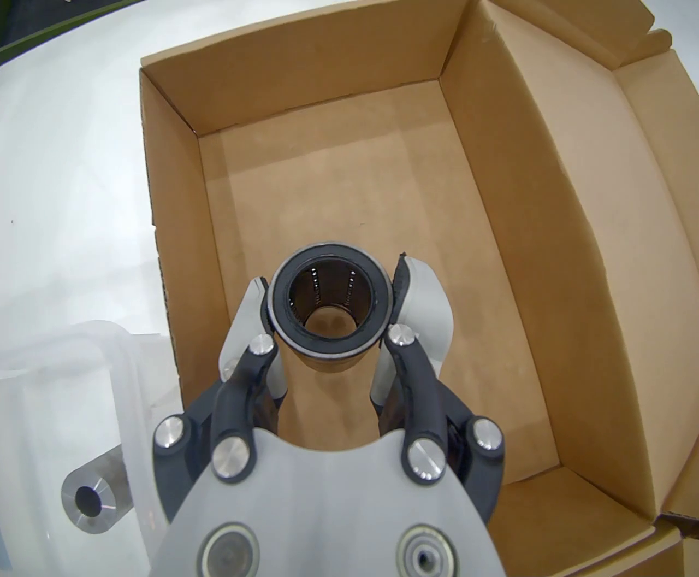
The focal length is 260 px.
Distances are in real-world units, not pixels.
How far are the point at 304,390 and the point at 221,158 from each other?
0.603ft

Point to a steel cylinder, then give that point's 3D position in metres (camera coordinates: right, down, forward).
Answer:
(90, 499), at (-0.137, 0.121, 0.129)

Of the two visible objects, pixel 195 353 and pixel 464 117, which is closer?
pixel 195 353

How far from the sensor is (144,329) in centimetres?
19.0

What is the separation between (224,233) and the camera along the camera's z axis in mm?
192

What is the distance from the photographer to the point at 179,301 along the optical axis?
0.432 ft

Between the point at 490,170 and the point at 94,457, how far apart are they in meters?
0.351

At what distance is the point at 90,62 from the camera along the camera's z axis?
0.222 metres

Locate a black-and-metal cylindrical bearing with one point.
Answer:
(331,298)

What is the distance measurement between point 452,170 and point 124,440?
0.778 ft

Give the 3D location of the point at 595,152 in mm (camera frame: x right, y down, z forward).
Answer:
(152, -76, 141)

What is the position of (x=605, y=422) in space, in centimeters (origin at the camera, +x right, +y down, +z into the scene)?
(14.5, 7.8, 12.8)

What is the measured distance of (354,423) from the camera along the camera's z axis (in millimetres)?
174

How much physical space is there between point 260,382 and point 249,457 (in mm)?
23

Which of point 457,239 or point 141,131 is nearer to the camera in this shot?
point 457,239

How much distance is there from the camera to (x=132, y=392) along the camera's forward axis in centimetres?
9.1

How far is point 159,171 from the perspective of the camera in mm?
141

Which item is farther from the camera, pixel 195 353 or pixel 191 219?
pixel 191 219

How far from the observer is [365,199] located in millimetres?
192
